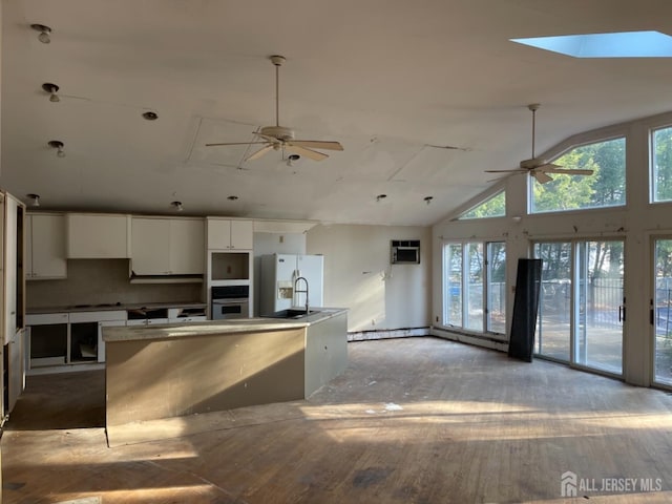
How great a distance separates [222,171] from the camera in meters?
5.88

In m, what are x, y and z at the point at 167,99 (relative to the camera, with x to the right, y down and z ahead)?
(-1.60, -1.45, 4.31)

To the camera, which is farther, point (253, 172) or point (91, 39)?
point (253, 172)

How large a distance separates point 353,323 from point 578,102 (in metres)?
5.05

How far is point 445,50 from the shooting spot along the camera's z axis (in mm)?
3477

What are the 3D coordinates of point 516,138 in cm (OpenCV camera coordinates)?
(236, -149, 596)

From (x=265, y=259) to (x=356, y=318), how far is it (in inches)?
83.1

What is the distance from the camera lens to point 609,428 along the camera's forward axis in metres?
4.11

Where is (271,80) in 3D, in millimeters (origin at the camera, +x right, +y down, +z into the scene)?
(-575, -1530, 4055)

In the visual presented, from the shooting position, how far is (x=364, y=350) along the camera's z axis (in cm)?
743

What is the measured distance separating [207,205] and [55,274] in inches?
86.7

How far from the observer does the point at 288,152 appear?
5.70 m

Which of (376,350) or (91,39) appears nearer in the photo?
(91,39)

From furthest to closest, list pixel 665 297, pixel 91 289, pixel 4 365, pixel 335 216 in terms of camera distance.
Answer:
pixel 335 216, pixel 91 289, pixel 665 297, pixel 4 365

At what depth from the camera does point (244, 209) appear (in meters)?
7.10

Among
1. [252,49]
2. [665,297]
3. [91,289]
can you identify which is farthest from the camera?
[91,289]

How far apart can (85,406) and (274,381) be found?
6.36 feet

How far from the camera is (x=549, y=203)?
22.2ft

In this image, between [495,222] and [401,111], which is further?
[495,222]

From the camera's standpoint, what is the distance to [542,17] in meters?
2.88

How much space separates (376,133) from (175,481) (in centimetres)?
409

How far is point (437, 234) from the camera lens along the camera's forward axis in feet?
28.9

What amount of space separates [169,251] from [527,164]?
16.1 feet
